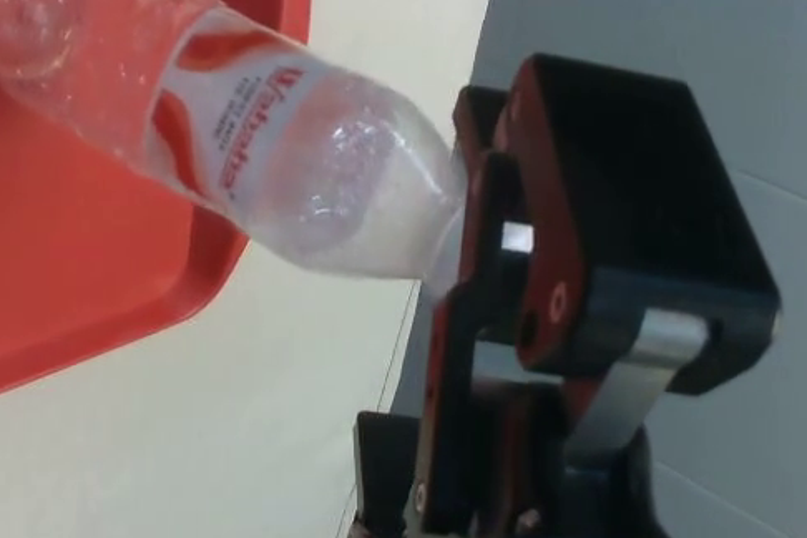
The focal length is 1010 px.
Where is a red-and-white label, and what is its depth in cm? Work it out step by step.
Pixel: (236, 83)
Endpoints: (178, 188), (268, 31)
Size in the image = sqrt((268 - 178)**2 + (188 - 31)**2) = 181 px
Real size ~ 5.5 cm
Distance = focal length * real size / size in the image = 1010 * 5.5 / 181 = 30.7 cm
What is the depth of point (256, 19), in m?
0.463
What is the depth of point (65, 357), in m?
0.481
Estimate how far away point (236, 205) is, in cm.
30.5
